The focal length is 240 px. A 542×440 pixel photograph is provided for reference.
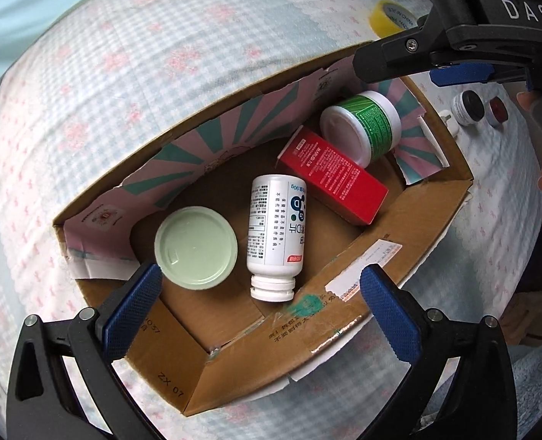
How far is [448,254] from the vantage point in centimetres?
25.3

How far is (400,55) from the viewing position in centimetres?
6.8

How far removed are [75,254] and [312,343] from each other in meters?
0.177

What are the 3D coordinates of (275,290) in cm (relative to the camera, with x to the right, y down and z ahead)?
(0.4, 5.9, 19.1)

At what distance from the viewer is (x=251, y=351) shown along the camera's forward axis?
0.170 m

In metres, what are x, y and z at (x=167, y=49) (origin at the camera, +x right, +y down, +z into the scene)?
(-0.136, -0.223, 0.227)

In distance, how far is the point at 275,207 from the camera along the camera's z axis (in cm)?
18.9

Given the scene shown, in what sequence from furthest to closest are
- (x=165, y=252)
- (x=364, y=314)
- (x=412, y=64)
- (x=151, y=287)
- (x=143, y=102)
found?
1. (x=143, y=102)
2. (x=165, y=252)
3. (x=364, y=314)
4. (x=151, y=287)
5. (x=412, y=64)

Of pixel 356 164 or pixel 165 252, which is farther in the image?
pixel 356 164

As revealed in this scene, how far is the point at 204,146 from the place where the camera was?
0.171m

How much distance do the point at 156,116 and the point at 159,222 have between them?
0.120 metres

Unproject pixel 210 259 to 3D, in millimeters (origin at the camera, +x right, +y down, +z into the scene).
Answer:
(-48, 33, 185)

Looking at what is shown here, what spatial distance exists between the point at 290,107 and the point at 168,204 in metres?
0.146

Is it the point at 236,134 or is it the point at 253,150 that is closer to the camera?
the point at 236,134

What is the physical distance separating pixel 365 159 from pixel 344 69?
89 millimetres

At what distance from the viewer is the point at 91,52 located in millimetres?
214

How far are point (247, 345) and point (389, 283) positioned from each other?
0.461 feet

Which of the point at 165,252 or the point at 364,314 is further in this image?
the point at 165,252

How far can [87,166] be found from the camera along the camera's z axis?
0.695ft

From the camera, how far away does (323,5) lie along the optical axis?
25.6cm

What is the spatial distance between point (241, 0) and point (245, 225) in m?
0.344

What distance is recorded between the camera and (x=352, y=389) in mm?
227

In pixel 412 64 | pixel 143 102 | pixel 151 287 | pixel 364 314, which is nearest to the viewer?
pixel 412 64
